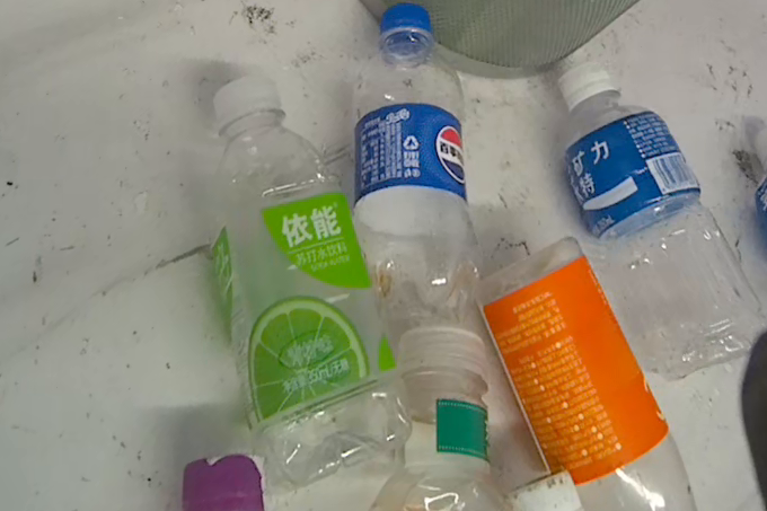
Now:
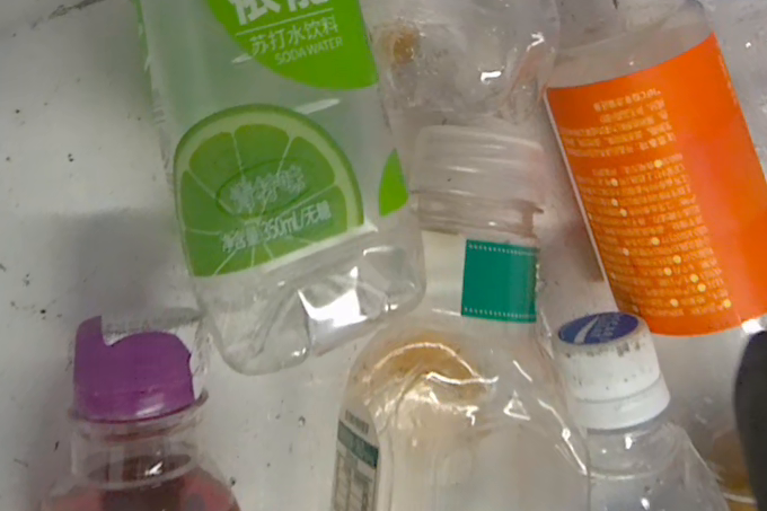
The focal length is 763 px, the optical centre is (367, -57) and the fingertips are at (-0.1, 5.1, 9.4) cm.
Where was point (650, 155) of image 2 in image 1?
[552, 339]
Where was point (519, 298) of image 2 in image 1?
[476, 440]
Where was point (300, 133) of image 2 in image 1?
[328, 315]
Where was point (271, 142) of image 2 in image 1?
[311, 320]
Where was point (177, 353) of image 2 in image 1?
[253, 472]
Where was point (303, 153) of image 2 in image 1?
[331, 327]
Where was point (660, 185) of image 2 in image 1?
[562, 361]
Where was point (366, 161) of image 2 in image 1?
[368, 334]
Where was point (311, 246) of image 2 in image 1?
[339, 389]
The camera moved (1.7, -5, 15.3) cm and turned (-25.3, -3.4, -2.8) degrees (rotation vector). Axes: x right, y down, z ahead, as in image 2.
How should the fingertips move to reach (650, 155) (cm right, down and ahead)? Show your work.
Match in image 1: (552, 339)
Lens distortion: small, but non-square pixels can throw off triangulation
Depth by eye ~ 22.9 cm
Right of the camera ~ 8.5 cm
Down from the camera ~ 5.9 cm
From the fingertips = (right, down, depth) - fingertips = (8.5, 5.9, 22.9) - (-0.1, 5.1, 9.4) = (8.6, 0.8, 13.5) cm
Is that point where the fingertips would close? no
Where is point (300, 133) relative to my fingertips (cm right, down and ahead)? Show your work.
Match in image 1: (328, 315)
Lens distortion: small, but non-square pixels can throw off triangulation
Depth by eye ~ 19.2 cm
Right of the camera ~ -1.7 cm
Down from the camera ~ 4.5 cm
From the fingertips = (right, down, depth) - fingertips = (-1.7, 4.5, 19.2) - (-0.1, 5.1, 9.4) = (-1.6, -0.6, 9.8) cm
Is that point where the fingertips would close? no
